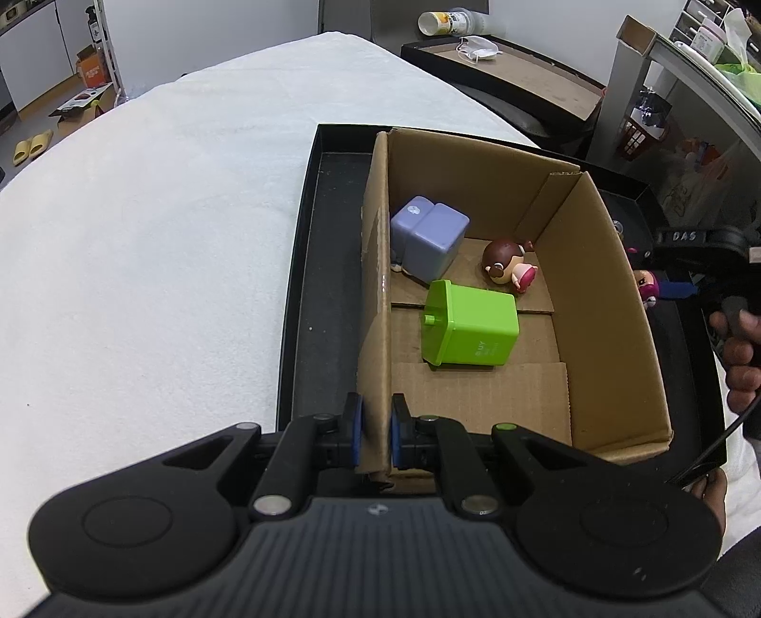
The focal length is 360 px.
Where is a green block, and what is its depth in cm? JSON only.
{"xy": [469, 326], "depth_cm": 19.4}
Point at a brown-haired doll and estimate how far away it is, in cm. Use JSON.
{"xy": [507, 266], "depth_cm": 24.1}
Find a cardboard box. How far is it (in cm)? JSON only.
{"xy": [604, 304], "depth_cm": 18.8}
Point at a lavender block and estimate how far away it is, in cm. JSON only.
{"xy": [428, 238], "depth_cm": 21.8}
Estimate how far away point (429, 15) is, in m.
0.554
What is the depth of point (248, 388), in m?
0.219
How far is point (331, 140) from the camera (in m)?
0.314
